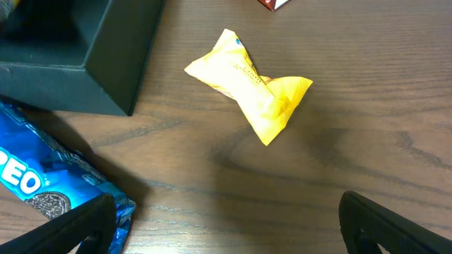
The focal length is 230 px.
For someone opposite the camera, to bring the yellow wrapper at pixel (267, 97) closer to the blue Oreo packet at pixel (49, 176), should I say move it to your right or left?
right
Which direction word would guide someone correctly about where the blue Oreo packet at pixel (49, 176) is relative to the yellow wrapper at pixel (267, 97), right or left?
left
